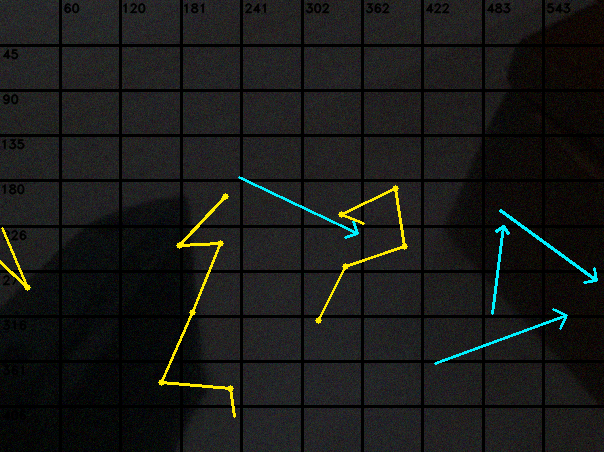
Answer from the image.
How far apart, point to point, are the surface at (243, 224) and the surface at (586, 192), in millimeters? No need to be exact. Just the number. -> 78
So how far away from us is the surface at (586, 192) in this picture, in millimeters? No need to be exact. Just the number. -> 157
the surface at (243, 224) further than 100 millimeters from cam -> yep
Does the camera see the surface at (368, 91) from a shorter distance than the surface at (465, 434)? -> nope
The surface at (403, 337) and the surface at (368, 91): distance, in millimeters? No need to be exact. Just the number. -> 70
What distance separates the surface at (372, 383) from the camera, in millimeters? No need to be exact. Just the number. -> 179
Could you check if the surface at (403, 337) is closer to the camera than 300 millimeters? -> yep
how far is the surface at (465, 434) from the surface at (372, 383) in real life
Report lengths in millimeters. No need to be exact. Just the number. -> 22
